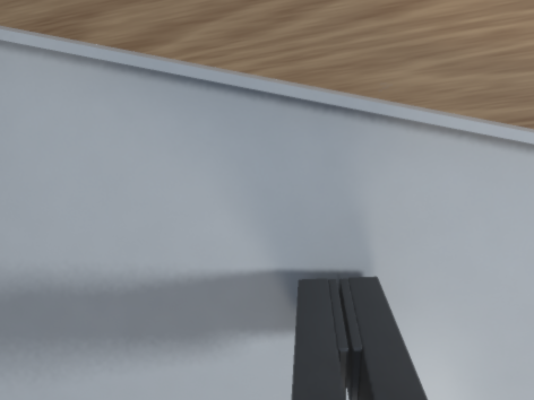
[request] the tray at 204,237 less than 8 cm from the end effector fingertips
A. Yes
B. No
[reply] A.
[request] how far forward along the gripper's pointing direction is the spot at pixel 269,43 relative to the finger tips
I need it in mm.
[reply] 16 mm
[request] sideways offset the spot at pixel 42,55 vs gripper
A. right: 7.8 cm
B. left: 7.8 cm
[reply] B.
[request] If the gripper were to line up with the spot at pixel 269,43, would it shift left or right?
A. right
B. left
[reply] B.
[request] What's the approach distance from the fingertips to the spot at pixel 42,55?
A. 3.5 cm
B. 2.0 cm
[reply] B.
